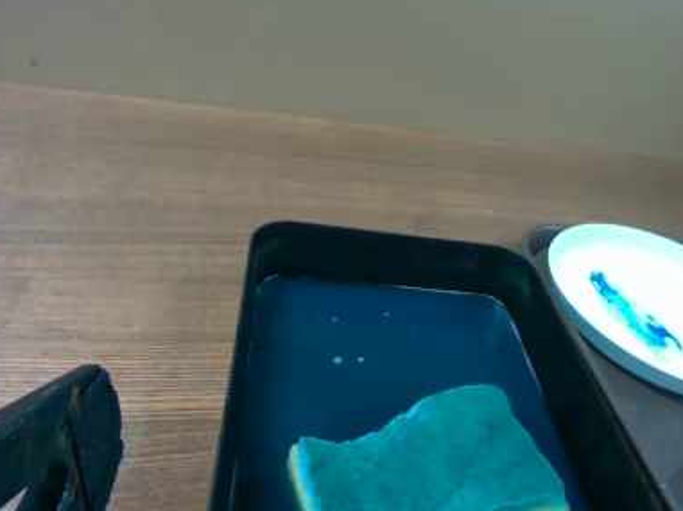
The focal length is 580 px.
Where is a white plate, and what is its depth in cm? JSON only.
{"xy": [667, 312], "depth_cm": 44.2}
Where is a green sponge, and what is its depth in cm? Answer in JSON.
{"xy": [452, 459], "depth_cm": 25.4}
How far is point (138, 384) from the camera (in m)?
0.288
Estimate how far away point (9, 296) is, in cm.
31.8
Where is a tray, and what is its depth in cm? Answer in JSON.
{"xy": [416, 303], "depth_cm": 38.7}
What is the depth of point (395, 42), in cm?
59.8
